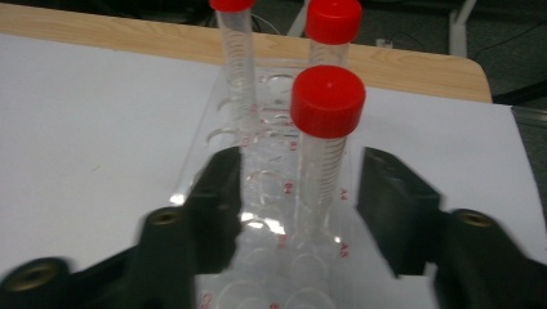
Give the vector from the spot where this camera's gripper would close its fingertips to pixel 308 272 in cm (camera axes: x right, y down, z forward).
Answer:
(1.2, 6.2, 4.9)

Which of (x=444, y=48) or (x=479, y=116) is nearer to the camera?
(x=479, y=116)

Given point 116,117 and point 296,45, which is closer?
point 116,117

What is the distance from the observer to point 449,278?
63 mm

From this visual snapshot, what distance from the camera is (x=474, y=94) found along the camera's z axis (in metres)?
0.28

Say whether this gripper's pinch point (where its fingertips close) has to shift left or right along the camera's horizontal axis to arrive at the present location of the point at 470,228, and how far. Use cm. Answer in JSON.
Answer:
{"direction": "right", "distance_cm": 3.6}

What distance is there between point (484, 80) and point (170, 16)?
159.0cm

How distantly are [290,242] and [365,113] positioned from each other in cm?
13.5

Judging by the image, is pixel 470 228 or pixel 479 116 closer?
pixel 470 228

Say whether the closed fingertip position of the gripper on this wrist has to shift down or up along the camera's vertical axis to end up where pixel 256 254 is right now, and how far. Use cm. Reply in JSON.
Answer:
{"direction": "down", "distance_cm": 5.3}

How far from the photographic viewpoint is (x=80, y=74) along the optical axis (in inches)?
11.73

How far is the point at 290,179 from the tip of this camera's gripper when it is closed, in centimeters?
7.9

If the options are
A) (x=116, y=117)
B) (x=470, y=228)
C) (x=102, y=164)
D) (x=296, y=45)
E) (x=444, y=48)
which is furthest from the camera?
(x=444, y=48)

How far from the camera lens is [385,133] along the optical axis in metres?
0.23

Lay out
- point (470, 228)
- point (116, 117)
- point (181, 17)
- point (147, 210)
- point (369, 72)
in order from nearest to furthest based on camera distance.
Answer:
point (470, 228) → point (147, 210) → point (116, 117) → point (369, 72) → point (181, 17)

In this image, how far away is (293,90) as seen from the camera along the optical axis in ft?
0.26

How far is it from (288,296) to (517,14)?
1950 millimetres

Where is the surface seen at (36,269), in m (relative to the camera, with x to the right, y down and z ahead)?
(-0.046, 0.023, 0.055)

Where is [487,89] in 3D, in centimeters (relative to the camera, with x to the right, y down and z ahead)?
(21.7, -6.6, 28.3)

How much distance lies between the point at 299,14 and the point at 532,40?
1094 millimetres

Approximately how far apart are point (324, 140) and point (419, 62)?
11.41 inches

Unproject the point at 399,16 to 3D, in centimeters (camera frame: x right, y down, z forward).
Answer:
(66.5, -73.0, 146.8)

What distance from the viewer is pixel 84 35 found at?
38.4 cm

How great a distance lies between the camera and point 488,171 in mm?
203

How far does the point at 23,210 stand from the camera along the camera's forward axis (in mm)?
205

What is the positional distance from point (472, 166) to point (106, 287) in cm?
23.6

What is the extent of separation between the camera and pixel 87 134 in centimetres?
24.6
